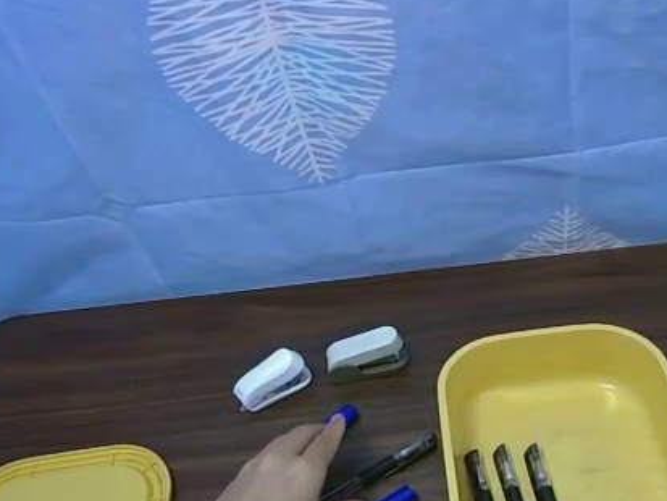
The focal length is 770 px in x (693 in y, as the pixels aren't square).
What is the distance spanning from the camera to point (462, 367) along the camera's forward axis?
2.005ft

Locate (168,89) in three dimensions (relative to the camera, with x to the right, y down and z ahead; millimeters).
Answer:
(-116, -127, 572)

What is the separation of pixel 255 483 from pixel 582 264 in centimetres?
38.3

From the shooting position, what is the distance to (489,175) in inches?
24.66

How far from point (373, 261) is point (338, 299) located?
51 mm

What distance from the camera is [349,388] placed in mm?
652

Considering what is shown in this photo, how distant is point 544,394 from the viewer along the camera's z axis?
580 mm

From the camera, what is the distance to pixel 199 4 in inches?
20.58

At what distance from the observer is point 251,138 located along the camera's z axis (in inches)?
23.56

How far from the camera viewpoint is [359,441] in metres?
0.594

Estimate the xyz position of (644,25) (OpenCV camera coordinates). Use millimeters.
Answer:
(215, -172, 512)

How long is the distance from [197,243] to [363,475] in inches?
10.58

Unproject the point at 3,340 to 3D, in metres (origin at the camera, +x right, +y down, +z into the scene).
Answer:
(-0.299, 0.093, 0.747)

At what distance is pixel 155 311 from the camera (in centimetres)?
74.0

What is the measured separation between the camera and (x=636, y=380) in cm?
56.9
